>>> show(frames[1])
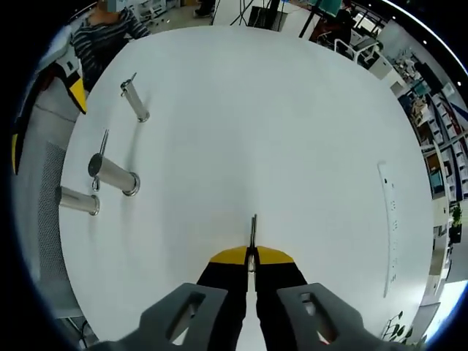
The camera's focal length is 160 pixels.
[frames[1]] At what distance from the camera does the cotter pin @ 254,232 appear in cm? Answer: 14.9 centimeters.
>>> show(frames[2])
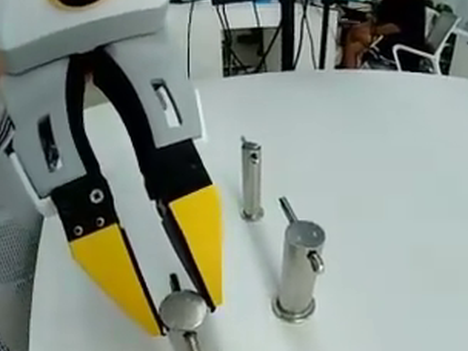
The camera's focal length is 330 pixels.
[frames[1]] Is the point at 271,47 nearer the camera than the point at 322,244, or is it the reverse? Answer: That's the point at 322,244.
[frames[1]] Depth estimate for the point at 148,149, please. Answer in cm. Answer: That's 15.6 centimeters.
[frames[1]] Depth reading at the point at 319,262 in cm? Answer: 15.3 centimeters from the camera.
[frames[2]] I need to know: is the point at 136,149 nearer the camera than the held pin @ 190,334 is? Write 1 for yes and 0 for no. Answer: 0
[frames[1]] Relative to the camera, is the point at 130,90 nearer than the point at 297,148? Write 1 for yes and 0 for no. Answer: 1
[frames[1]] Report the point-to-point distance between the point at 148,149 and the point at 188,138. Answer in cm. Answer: Looks like 5.1 centimeters.
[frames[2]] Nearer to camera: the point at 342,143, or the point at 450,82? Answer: The point at 342,143 is closest.
